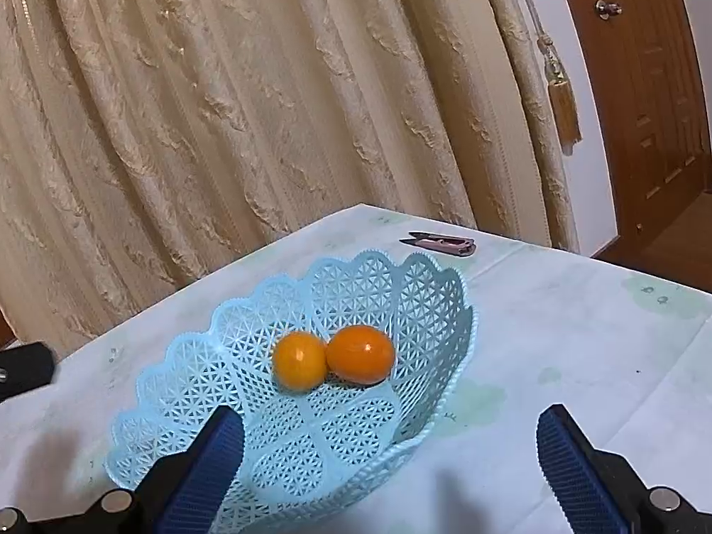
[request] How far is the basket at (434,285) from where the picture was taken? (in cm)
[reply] 25.0 centimetres
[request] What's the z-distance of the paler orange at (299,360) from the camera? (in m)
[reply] 0.257 metres
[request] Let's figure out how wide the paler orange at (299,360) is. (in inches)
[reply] 1.4 inches
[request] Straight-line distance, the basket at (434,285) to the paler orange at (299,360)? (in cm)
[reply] 9.1 centimetres
